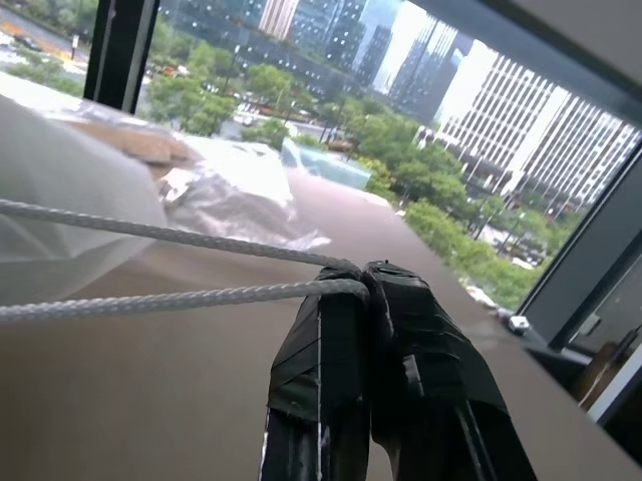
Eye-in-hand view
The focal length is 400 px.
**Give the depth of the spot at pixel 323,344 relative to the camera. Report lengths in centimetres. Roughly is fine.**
6 centimetres

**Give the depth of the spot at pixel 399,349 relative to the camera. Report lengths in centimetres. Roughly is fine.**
6 centimetres

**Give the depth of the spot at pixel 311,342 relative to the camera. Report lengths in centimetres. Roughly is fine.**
7 centimetres

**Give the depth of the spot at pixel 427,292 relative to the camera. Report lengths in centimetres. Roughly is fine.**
8 centimetres

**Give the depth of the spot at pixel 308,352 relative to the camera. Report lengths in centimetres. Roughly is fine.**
6 centimetres

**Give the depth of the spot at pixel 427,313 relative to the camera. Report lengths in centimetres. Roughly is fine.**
7 centimetres

